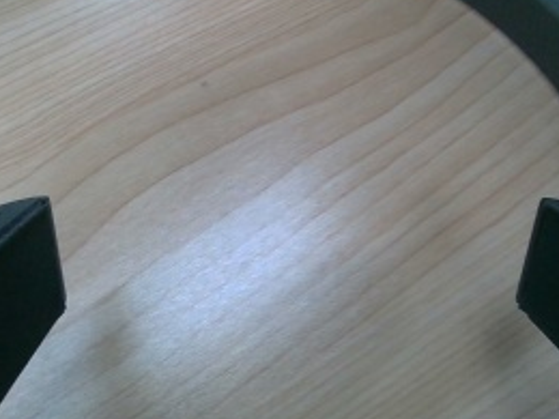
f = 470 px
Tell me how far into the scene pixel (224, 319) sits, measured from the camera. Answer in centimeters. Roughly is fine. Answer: about 11 cm
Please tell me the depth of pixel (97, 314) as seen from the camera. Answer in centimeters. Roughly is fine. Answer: about 11 cm
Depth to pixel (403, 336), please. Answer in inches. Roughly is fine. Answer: about 5 in
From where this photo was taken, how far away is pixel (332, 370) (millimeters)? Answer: about 110 mm
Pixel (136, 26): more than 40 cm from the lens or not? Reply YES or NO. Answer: NO
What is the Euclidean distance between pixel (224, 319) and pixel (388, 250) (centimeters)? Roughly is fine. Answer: about 5 cm
